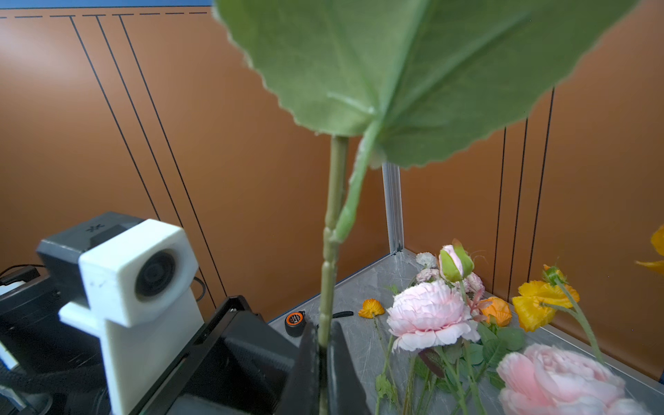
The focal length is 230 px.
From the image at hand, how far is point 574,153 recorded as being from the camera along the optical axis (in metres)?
0.43

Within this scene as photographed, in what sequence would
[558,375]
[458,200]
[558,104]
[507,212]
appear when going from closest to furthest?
[558,375] → [558,104] → [507,212] → [458,200]

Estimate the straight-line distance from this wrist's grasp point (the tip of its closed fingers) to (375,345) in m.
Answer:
0.56

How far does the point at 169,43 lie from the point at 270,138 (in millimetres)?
272

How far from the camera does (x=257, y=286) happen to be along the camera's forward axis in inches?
27.48

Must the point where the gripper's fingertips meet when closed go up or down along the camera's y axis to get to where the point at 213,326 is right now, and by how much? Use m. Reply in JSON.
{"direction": "down", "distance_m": 0.025}

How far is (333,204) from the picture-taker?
0.197ft

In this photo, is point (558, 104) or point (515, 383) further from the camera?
point (558, 104)

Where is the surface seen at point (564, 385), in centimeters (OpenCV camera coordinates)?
(14.8, 10.6, 14.3)

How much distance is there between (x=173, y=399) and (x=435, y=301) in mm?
181

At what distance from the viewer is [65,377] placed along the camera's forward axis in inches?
5.27

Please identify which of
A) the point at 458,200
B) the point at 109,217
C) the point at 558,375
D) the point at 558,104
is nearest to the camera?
the point at 109,217

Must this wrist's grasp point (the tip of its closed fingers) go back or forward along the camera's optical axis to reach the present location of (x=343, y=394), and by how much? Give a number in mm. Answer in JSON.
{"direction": "back", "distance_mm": 34}

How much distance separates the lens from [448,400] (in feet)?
1.43

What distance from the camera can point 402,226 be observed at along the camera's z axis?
2.957 feet

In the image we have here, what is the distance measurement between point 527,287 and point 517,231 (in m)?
0.30

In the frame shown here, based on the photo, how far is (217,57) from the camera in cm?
53.4

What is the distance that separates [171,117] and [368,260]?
29.32 inches

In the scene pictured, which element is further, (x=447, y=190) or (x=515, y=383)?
(x=447, y=190)

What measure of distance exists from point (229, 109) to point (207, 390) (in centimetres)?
56.3

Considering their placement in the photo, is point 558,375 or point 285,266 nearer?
point 558,375

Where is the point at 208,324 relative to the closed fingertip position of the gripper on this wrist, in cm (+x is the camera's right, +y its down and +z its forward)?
(-7.2, 2.3, 5.3)

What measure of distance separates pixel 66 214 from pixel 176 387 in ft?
1.89

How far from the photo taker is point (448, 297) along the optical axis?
19.4cm

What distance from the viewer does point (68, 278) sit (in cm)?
9.0

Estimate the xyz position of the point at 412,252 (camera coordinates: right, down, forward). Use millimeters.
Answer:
(328, 181, 862)

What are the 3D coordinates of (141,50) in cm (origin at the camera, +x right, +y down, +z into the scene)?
(-36.8, -28.4, 47.1)
